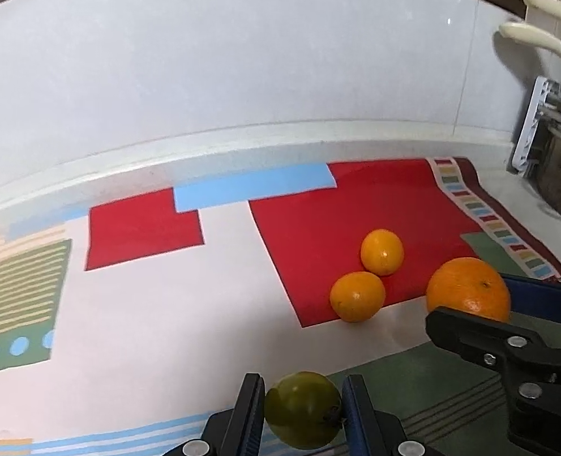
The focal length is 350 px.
Which is more close to camera, point (x=382, y=162) or point (x=168, y=360)?

point (x=168, y=360)

Distance of point (x=143, y=280) from the lens (cm)? Just the number.

24.8

So how far away from us is point (x=36, y=299) in this picture (cm)? Just the number.

22.8

Check: point (x=551, y=414) nearer than 3.7 cm to camera?

No

Where along the depth axis is point (x=39, y=382), counting from the camera (cm)? Just the number.

16.9

camera to point (x=96, y=97) distance pls
[cm] Just the number.

28.1

Judging from the image, how far is point (x=143, y=280) from point (x=382, y=162) (cm)? Just the number.

27.3

